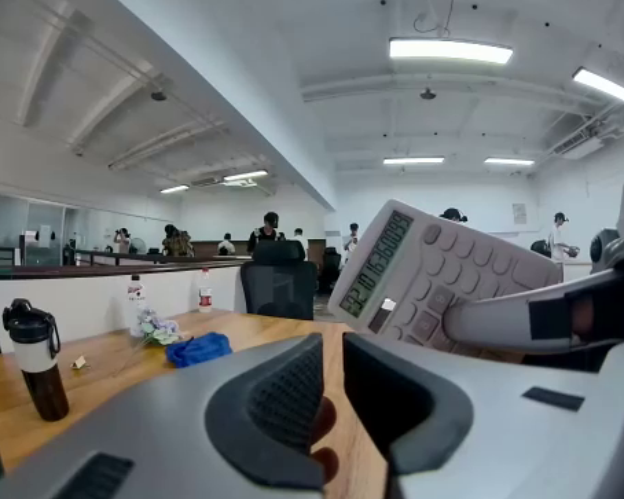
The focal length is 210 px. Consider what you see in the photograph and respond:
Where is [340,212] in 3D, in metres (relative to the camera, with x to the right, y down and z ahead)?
(0.649, -0.861, 4.720)

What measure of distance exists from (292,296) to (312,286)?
0.146m

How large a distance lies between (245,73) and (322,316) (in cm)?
319.8

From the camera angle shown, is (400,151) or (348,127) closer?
(348,127)

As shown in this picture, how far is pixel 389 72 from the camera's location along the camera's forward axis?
206.7 cm

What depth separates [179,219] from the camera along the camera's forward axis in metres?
5.408

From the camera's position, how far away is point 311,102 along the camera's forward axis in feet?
8.527

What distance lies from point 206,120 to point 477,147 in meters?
5.295

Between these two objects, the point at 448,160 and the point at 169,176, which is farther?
the point at 169,176

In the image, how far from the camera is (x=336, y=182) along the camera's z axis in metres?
4.646

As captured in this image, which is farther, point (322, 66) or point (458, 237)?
point (322, 66)

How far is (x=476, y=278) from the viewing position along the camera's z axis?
11.8 cm

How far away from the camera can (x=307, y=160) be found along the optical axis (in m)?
2.821

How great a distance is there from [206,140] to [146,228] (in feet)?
9.819

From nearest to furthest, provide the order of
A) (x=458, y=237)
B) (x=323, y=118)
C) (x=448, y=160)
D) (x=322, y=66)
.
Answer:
(x=458, y=237) < (x=322, y=66) < (x=323, y=118) < (x=448, y=160)

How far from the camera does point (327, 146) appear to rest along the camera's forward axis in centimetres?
385.4

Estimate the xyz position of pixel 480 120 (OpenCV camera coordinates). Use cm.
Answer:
(292.5, -224.5, 257.9)

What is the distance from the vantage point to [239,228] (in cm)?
503.0

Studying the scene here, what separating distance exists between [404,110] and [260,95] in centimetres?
241.9

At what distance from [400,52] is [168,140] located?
4.088m

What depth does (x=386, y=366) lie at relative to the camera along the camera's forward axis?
0.072 metres

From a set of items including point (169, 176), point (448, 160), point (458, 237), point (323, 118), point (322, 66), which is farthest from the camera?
point (169, 176)

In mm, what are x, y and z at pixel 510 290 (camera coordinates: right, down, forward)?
(127, 29, 100)
